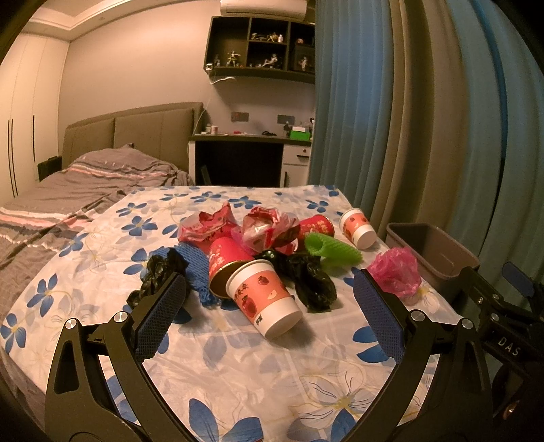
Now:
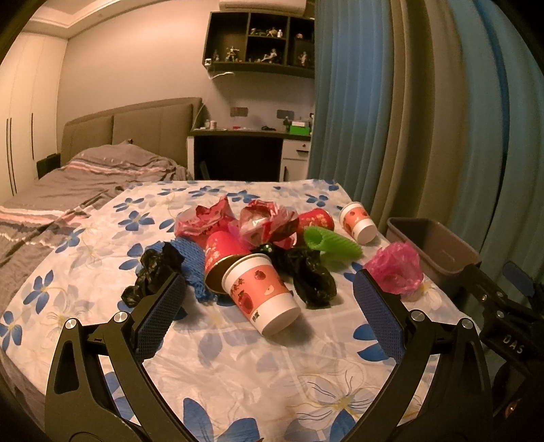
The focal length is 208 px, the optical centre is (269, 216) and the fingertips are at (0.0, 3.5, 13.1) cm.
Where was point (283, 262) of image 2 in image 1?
[285, 267]
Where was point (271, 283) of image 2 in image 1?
[274, 288]
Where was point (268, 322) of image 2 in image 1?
[271, 326]
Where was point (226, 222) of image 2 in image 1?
[229, 228]
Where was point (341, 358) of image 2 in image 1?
[342, 360]
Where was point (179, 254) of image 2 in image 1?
[183, 260]
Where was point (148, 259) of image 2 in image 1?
[154, 265]
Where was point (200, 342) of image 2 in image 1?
[204, 345]
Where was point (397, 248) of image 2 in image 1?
[396, 253]
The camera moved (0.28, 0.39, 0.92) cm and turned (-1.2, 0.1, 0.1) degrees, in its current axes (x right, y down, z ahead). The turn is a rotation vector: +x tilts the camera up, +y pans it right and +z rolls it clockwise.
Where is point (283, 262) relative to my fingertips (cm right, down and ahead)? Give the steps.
Same point in image 1: (285, 267)
Lens distortion: small
Without the rotation = (285, 267) rotated by (1.2, -0.1, -0.1) degrees = (285, 262)
Shift in x = 285 - 283 = 2 px, too small to triangulate
Depth by eye: about 30.1 cm
Right of the camera: about 2.1 cm
Down from the camera: about 6.8 cm
Offset = (right, down, depth) - fingertips = (2.1, 6.8, 30.1) - (0.0, 3.5, 13.1) = (2.1, 3.3, 17.0) cm
Between the fingers? no
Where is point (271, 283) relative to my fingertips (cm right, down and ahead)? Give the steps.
Same point in image 1: (274, 288)
Lens distortion: small
Without the rotation = (274, 288) rotated by (1.2, -0.1, -0.1) degrees = (274, 283)
Shift in x = 274 - 271 = 3 px, too small to triangulate
Depth by eye: about 21.7 cm
Right of the camera: about 0.3 cm
Down from the camera: about 7.3 cm
Offset = (right, down, depth) - fingertips = (0.3, 7.3, 21.7) - (0.0, 3.5, 13.1) = (0.3, 3.8, 8.6) cm
Between the fingers? no
